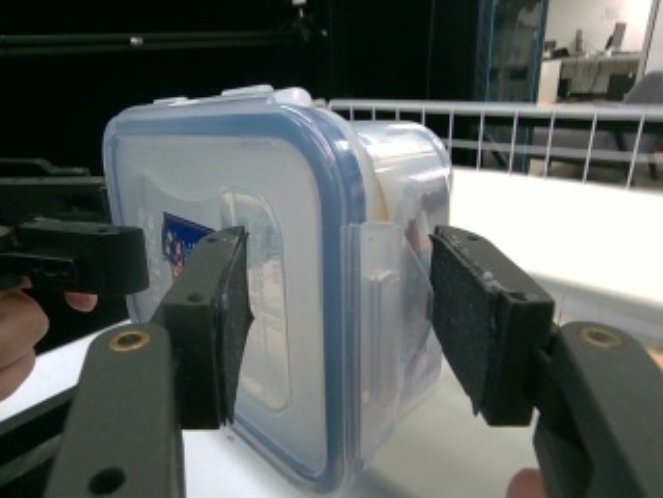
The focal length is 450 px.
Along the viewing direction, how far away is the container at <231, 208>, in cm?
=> approx. 11.7 cm
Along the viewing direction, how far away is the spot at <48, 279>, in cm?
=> approx. 14.1 cm
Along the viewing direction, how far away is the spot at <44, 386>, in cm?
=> approx. 44.7 cm
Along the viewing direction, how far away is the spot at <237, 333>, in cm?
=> approx. 8.5 cm
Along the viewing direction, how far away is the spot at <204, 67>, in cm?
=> approx. 124.2 cm
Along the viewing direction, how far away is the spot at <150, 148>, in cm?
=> approx. 15.4 cm
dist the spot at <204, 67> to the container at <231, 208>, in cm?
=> approx. 127.3 cm
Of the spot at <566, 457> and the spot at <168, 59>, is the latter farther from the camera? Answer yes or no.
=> yes
